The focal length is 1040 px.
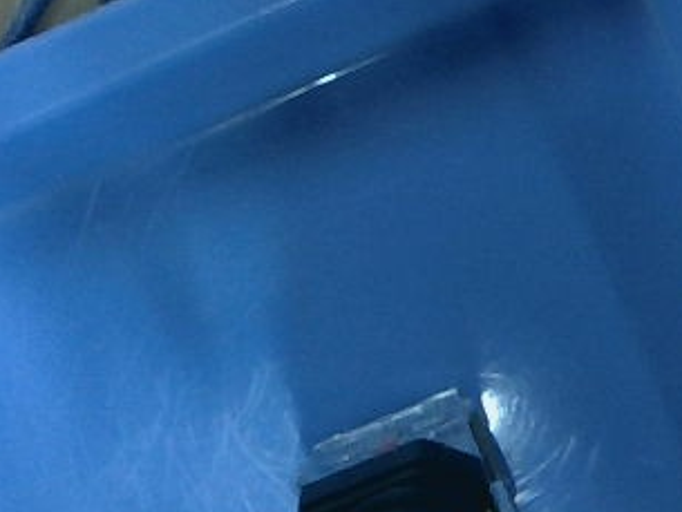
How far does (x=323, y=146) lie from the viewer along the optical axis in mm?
209

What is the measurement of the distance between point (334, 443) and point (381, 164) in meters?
0.057

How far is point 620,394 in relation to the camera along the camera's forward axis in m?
0.211

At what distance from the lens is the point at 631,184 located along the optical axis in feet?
0.675

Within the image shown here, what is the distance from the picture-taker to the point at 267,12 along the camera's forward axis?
0.180 m

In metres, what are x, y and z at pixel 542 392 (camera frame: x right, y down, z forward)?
(0.041, 0.028, 0.212)

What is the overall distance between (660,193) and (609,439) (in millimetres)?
51

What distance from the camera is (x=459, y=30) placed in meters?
0.204

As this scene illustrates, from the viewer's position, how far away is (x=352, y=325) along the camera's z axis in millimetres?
214

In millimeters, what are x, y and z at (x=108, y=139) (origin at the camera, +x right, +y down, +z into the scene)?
(-44, -22, 200)

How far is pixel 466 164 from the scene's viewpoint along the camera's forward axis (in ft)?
0.680

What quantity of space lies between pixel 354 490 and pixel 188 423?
0.168ft

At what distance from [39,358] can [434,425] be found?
8.3 centimetres

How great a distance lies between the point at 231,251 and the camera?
21.4 centimetres

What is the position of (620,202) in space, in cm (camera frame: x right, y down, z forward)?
(5.6, -1.1, 20.6)

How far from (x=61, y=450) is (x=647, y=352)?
12.2cm

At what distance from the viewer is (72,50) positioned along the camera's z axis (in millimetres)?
182

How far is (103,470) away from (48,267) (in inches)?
1.72

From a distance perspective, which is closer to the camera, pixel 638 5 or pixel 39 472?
pixel 638 5
